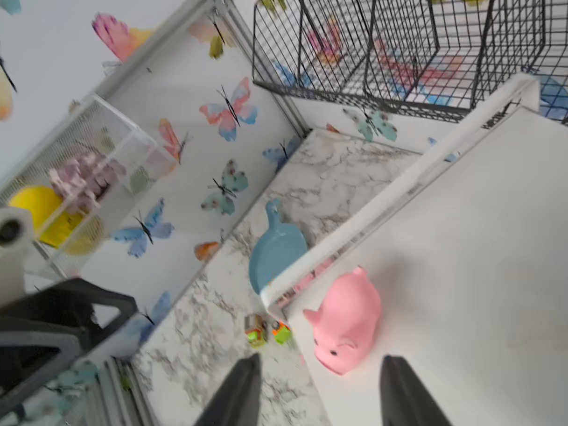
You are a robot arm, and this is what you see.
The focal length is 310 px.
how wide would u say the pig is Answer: roughly 1.7 inches
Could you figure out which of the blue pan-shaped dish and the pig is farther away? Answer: The more distant is the blue pan-shaped dish.
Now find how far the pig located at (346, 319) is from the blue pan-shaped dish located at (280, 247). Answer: My estimate is 21.2 inches.
